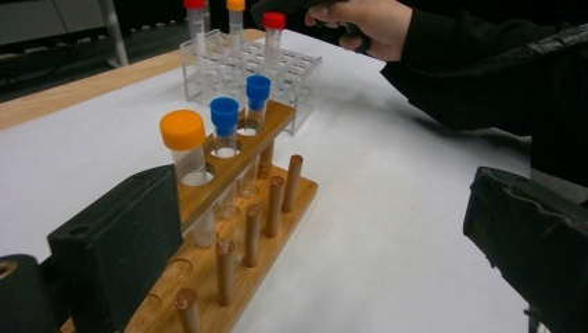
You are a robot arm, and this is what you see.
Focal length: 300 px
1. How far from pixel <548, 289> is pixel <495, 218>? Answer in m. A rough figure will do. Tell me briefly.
Close to 0.02 m.
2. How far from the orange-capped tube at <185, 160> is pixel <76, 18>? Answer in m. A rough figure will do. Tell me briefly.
Close to 1.77 m.
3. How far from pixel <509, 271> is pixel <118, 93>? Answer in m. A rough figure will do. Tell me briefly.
Close to 0.44 m.
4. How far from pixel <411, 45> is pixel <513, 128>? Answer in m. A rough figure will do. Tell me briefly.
Close to 0.16 m.
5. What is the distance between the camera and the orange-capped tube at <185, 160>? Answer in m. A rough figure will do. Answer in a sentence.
The depth is 0.15 m.
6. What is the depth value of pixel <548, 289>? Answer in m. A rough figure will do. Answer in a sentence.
Pixel <548, 289> sits about 0.06 m away.
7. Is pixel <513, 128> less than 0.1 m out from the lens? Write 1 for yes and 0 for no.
0
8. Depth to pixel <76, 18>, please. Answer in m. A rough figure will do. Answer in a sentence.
The camera is 1.44 m from pixel <76, 18>.
